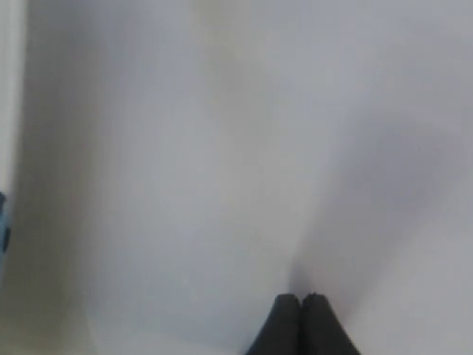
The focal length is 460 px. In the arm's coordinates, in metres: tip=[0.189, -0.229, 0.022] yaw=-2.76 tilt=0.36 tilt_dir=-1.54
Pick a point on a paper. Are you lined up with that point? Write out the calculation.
Paper: at (228, 141)
Where the gripper would land: (297, 325)
Offset right in the picture ≈ -0.018 m
Offset up in the picture ≈ 0.049 m
Picture right, in the arm's axes = (cos(yaw), sin(yaw)) = (cos(-2.76), sin(-2.76)) = (-0.928, -0.372)
Picture up, in the arm's axes = (-sin(yaw), cos(yaw)) = (0.372, -0.928)
Move = offset right · picture right + offset up · picture up = -0.018 · (-0.928, -0.372) + 0.049 · (0.372, -0.928) = (0.035, -0.039) m
New position = tip + move = (0.189, -0.229) + (0.035, -0.039) = (0.224, -0.268) m
Distance to move = √(0.035² + (-0.039)²) = 0.052 m
Lined up (within 0.02 m)? 0.052 ≥ 0.02, so no
